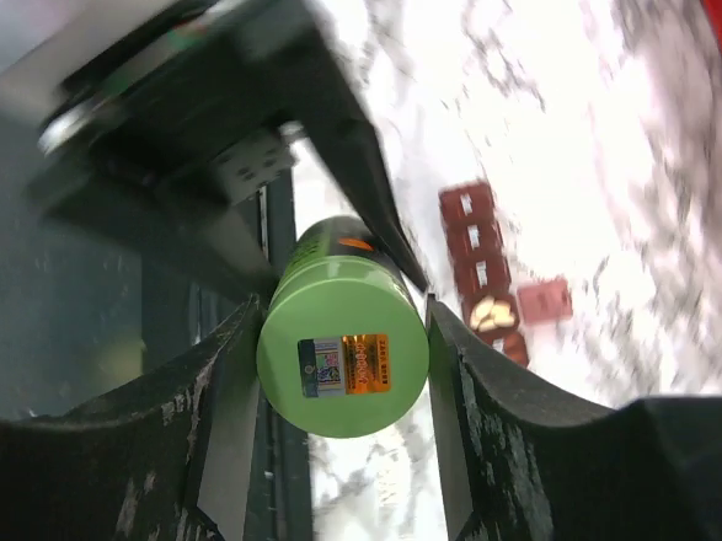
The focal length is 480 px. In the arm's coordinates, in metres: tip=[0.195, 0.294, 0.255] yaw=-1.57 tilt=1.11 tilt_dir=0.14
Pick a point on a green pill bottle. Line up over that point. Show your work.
Green pill bottle: at (343, 349)
Going straight down, the gripper lands at: (347, 312)
Gap right in the image ~ 0.002 m
Gap up in the image ~ -0.012 m
Image right, in the arm's axes = (cos(yaw), sin(yaw)) = (cos(-1.57), sin(-1.57)) = (0.001, -1.000)
Image up, in the arm's axes = (-sin(yaw), cos(yaw)) = (1.000, 0.001)
Move = gap right * image right + gap up * image up = 0.002 * (0.001, -1.000) + (-0.012) * (1.000, 0.001) = (-0.012, -0.002) m
Target = tip + move = (0.195, 0.294) + (-0.012, -0.002) = (0.183, 0.292) m
Length of the move = sqrt((-0.012)**2 + (-0.002)**2) = 0.012 m
Lined up before the move (within 0.02 m)? 0.012 < 0.02, so yes
